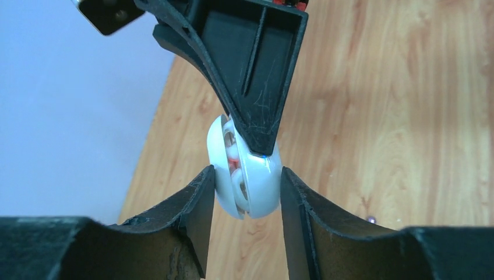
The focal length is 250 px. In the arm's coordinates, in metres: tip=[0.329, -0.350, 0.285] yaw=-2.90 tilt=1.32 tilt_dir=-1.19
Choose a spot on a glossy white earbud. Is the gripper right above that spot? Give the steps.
Glossy white earbud: pixel (247, 171)
Going straight down, the gripper lands at: (249, 171)
Error right in the image ~ 0.001 m
Error up in the image ~ -0.001 m
Image right, in the arm's axes = (cos(yaw), sin(yaw)) = (cos(-2.90), sin(-2.90)) = (-0.971, -0.239)
Image up, in the arm's axes = (-sin(yaw), cos(yaw)) = (0.239, -0.971)
Move = error right * image right + error up * image up = 0.001 * (-0.971, -0.239) + (-0.001) * (0.239, -0.971) = (-0.001, 0.001) m
Target = tip + move = (0.329, -0.350) + (-0.001, 0.001) = (0.328, -0.349) m
Distance to move = sqrt((-0.001)**2 + 0.001**2) = 0.001 m
Lined up (within 0.02 m)? 0.001 < 0.02, so yes
